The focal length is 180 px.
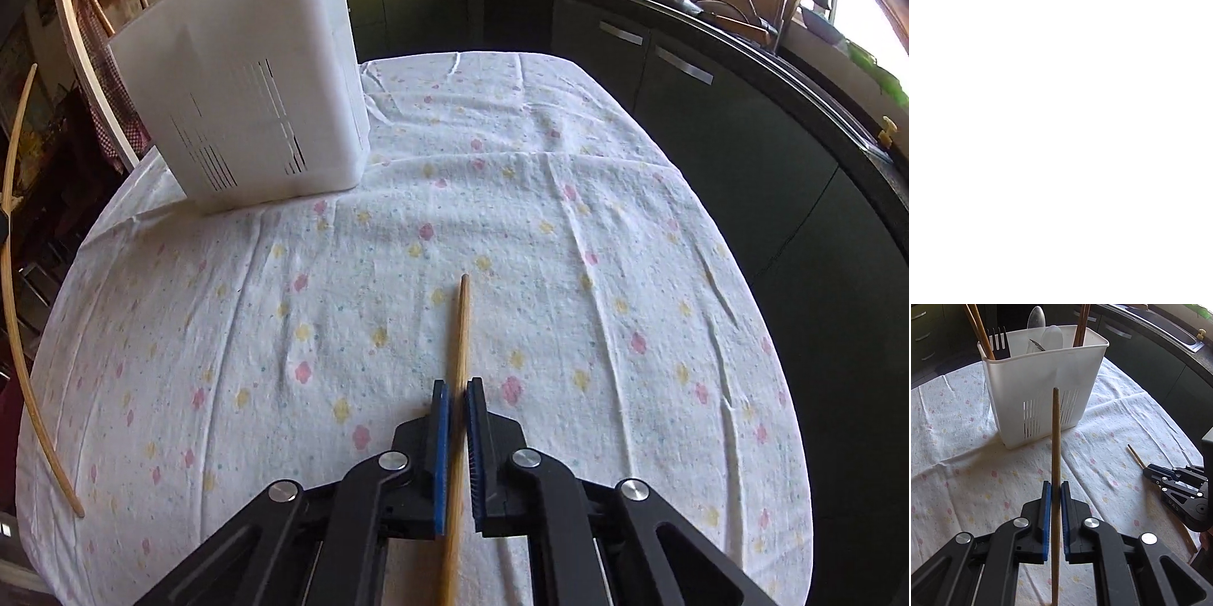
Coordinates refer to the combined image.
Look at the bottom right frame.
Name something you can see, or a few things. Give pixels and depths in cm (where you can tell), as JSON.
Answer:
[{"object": "black fork", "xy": [1002, 353], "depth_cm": 17.2}, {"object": "wooden chopstick", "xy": [1055, 438]}, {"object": "sink", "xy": [1170, 324], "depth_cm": 69.2}, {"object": "white slotted utensil caddy", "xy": [1038, 387], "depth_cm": 18.9}]

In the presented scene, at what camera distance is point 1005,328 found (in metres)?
1.172

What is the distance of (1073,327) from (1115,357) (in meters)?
0.592

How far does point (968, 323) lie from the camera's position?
122.8cm

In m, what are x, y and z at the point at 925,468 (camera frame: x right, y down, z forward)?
(-0.213, 0.026, 0.231)

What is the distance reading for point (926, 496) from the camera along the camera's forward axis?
0.213 meters

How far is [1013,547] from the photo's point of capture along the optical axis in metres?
0.066

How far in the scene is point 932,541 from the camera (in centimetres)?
18.4

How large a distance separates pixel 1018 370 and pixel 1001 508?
17.2cm

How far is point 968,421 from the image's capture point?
288mm

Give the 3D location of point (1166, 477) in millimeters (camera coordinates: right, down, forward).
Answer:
(156, 36, 243)

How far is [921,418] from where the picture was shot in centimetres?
27.5

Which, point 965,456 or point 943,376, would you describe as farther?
point 943,376

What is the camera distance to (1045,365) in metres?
0.167

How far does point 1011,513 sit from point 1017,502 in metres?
0.018

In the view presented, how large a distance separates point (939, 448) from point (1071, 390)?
0.742 ft

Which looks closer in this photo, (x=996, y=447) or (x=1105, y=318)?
(x=996, y=447)

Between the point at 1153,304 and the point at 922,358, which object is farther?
the point at 922,358
